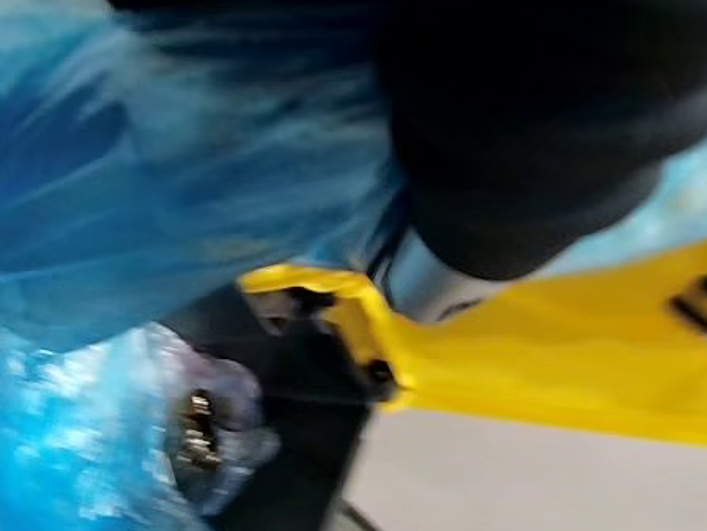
Depth to the surface at x=252, y=430, please. Tell me briefly. Maybe 343 mm.
Which of the two, the surface at x=180, y=267 or the surface at x=92, y=492, is further from the camera? Answer in a sentence. It's the surface at x=92, y=492.
Could you estimate how far the surface at x=249, y=434 is from the camera? Answer in a sentence. I'd say 337 mm.
Checking: how far is the surface at x=257, y=233 from my camera right now? Tell me briefly. Somewhere near 97 mm.
What distance separates the surface at x=249, y=434 from the surface at x=92, y=492? Tell me briefly. Estimated: 109 mm.
So is the surface at x=325, y=489 further from the camera than 210 mm, would you say? (Y/N) Y
Tell me the distance from the camera to the surface at x=518, y=183. Answer in a sentence. Its depth is about 61 mm.
I'm wondering how far the surface at x=180, y=267 is from the surface at x=257, y=233. Tell me briefly. 26 mm or so.
